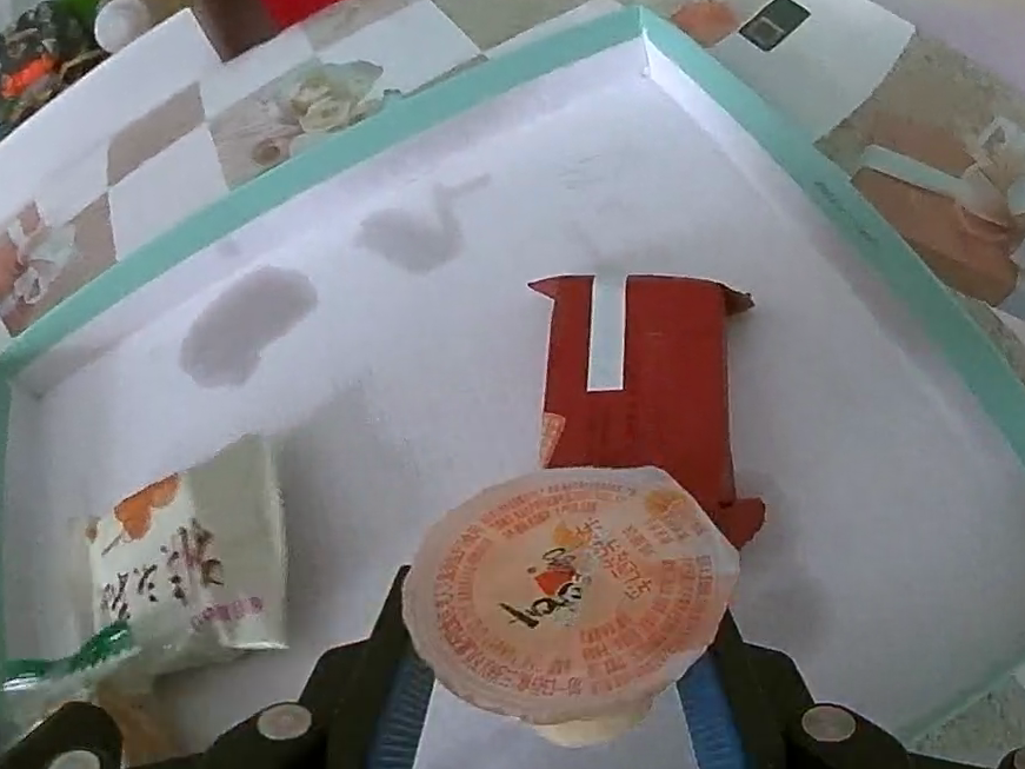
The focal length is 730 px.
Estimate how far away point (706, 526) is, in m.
0.109
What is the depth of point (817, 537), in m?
0.161
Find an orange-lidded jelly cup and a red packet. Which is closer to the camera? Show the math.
Orange-lidded jelly cup: at (577, 597), depth ≈ 10.5 cm
Red packet: at (641, 379), depth ≈ 16.2 cm
Comparison: 10.5 < 16.2
Closer: orange-lidded jelly cup
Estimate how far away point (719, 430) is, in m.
0.153
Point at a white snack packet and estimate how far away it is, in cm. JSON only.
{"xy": [188, 562], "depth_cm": 17.1}
